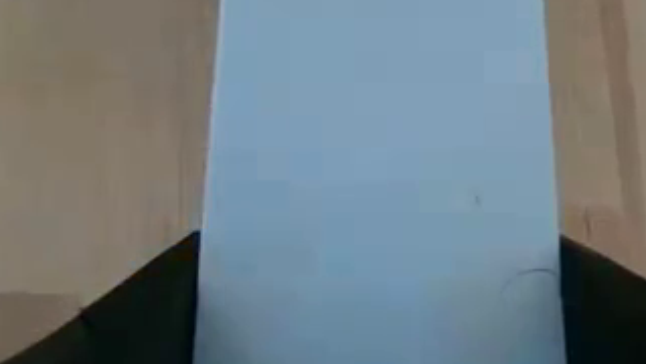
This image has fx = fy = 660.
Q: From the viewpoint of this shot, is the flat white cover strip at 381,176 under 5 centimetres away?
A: No.
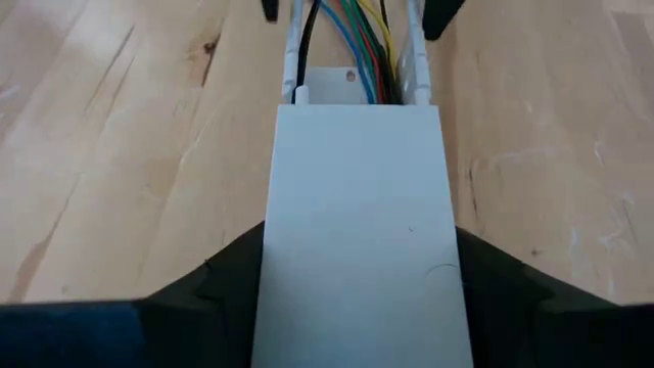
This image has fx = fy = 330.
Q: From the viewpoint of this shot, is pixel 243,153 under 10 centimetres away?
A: No.
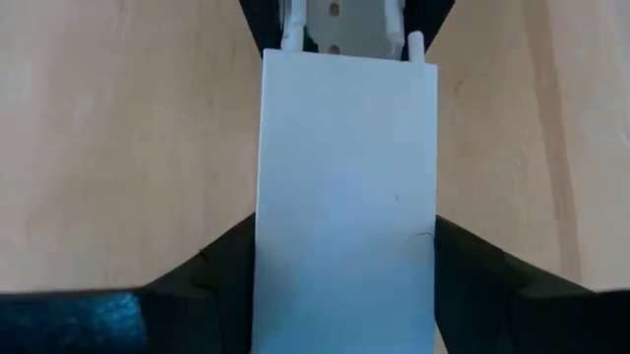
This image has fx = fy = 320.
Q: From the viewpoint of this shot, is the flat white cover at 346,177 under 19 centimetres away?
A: Yes.
